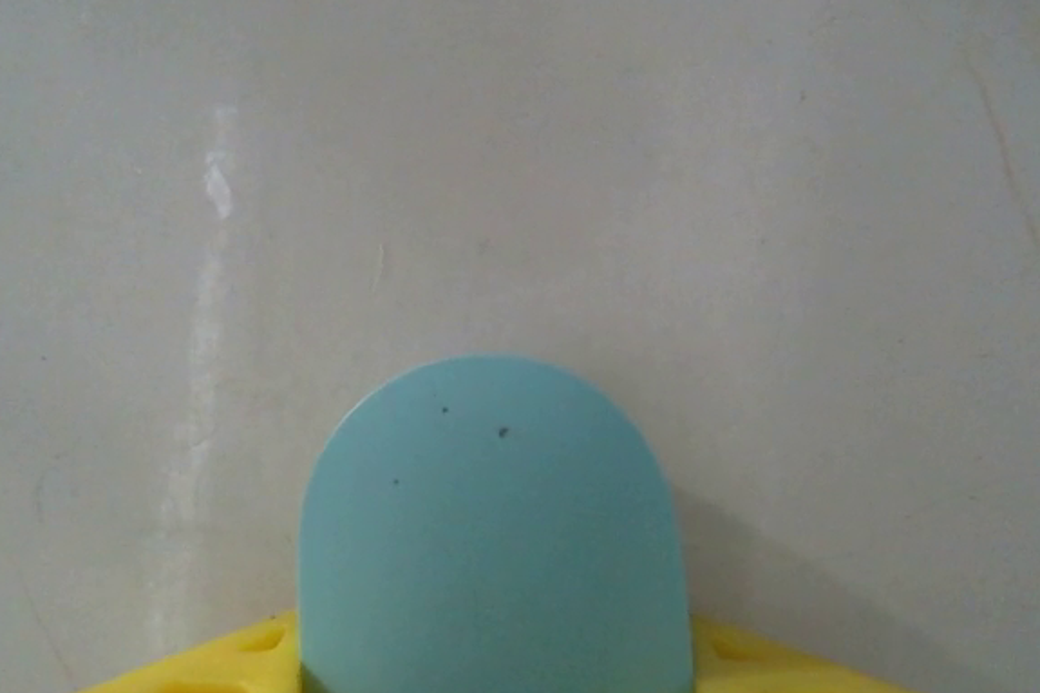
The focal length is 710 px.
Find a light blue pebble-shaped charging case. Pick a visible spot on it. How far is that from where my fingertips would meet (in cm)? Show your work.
Where the fingertips would meet: at (504, 648), depth ≈ 9.4 cm
Light blue pebble-shaped charging case: at (494, 612), depth ≈ 6.9 cm
Forward = object depth − fingertip depth = 6.9 − 9.4 = -2.5 cm
Right of the fingertips ≈ -0.1 cm
Down from the fingertips ≈ -1.2 cm
Straight-line distance = √(forward² + right² + down²) = √((-2.5)² + (-0.1)² + (-1.2)²) = 2.8 cm
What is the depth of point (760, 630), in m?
0.095
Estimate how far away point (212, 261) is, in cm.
10.2
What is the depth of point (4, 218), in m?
0.104
